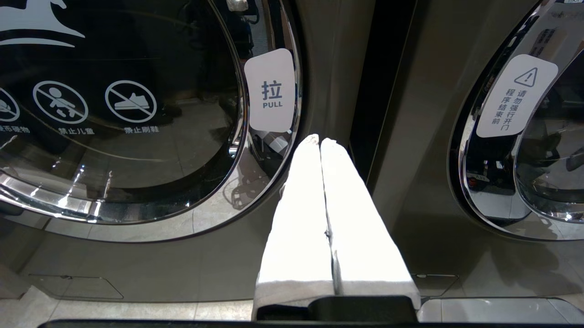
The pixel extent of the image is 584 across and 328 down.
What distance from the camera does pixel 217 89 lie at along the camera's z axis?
32.9 centimetres

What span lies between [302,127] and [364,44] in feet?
0.380

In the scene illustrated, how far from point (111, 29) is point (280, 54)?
6.42 inches

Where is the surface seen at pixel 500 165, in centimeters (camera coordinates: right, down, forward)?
(27.3, -0.2, 38.8)

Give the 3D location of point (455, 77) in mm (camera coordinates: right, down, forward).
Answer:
(174, -96, 316)

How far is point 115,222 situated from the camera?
1.504 feet

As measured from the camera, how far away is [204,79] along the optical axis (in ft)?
1.050

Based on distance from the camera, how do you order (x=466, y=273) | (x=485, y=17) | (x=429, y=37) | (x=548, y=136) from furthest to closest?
(x=466, y=273)
(x=548, y=136)
(x=429, y=37)
(x=485, y=17)

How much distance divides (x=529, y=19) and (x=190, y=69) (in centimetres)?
32.8

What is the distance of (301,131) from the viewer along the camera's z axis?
1.211 ft

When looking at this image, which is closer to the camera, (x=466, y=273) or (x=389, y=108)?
(x=389, y=108)

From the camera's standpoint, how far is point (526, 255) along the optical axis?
1.861ft

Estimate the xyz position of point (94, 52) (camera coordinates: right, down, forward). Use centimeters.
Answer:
(-19.8, -11.5, 29.8)

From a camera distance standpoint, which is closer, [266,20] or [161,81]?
[266,20]

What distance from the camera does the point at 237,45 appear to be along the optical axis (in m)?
0.289

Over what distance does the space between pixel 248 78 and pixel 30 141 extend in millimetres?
293

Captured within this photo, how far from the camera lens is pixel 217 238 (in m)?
0.520

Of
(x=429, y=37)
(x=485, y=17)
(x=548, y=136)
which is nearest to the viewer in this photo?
(x=485, y=17)

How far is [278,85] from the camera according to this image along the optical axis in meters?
0.320

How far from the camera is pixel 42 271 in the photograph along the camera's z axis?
23.58 inches

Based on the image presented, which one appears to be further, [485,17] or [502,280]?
[502,280]

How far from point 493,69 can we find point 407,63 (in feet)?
0.278

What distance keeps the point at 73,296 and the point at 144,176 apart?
48.3cm
